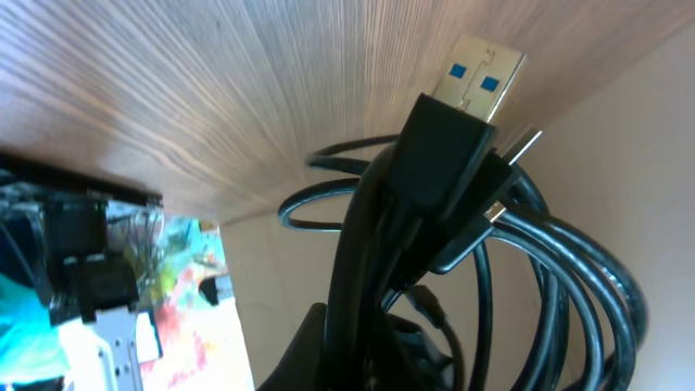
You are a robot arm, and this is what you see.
What's the z-distance of the surface at (x=314, y=257) from the camera, in centimeters?
92.6 centimeters.

I'd like the distance from the camera to the surface at (x=162, y=203). [centimeters]
60.6 centimeters.

Could you figure out which of the surface at (x=156, y=37) and the surface at (x=264, y=62) is farther away?
The surface at (x=264, y=62).

So how far is the surface at (x=227, y=91) from the surface at (x=203, y=70), in centimeters?
4.1 centimeters.

